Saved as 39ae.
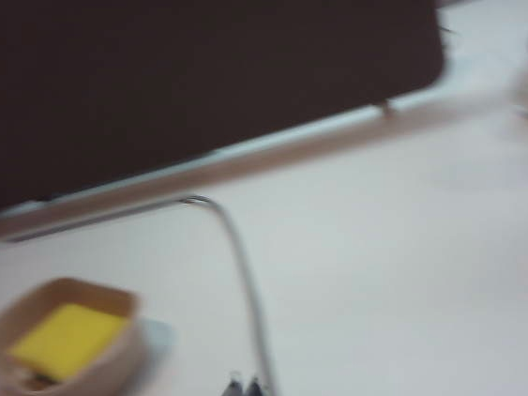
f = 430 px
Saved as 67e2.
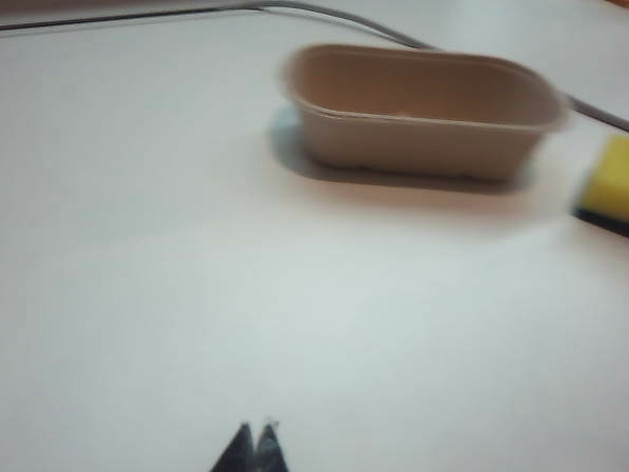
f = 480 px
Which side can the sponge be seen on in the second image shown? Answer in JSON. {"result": "right"}
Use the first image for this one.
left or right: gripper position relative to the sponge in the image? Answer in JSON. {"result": "right"}
